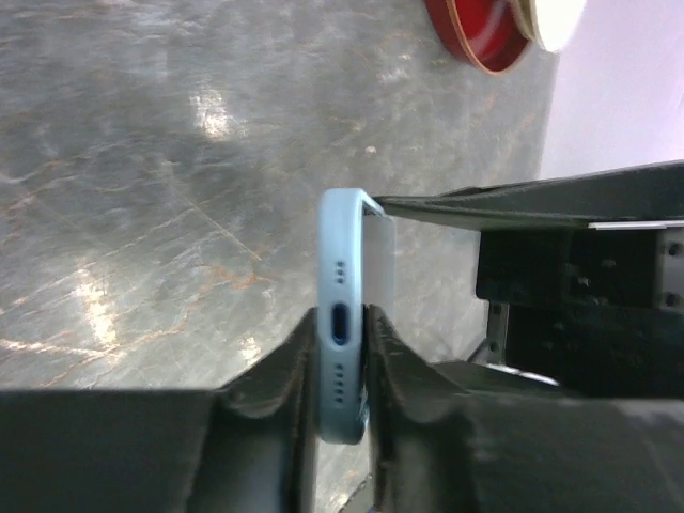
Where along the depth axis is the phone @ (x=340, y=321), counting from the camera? It's roughly 11.1 cm from the lens.
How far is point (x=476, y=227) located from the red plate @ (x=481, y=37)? Looks like 27.2 cm.
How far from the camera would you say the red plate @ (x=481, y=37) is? Its depth is about 39.2 cm.
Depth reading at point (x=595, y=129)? Around 66.7 cm.
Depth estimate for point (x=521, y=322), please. Estimated at 20.9 cm.
